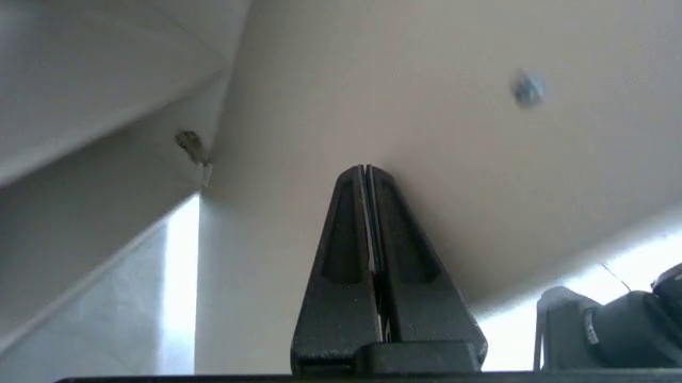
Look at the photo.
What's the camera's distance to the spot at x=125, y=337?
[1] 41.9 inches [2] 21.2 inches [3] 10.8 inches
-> [2] 21.2 inches
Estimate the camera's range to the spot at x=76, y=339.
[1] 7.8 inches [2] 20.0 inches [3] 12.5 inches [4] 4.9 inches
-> [2] 20.0 inches
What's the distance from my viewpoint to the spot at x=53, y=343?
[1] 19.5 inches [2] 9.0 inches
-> [1] 19.5 inches
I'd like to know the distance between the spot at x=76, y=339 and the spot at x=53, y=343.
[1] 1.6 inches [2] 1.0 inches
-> [2] 1.0 inches
